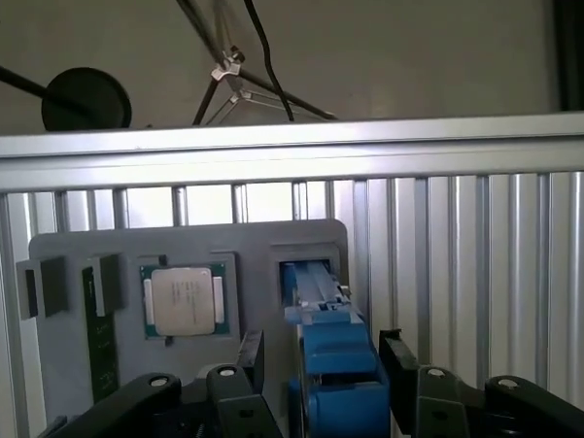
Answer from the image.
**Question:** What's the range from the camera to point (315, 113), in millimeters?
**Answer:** 1001 mm

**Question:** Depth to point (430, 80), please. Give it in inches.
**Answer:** 41.7 in

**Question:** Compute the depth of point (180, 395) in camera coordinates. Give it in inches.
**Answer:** 4.1 in

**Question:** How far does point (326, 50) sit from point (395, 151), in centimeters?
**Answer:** 90.9 cm

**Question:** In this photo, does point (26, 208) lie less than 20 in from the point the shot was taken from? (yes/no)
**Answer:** yes

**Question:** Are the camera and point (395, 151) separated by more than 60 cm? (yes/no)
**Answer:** no

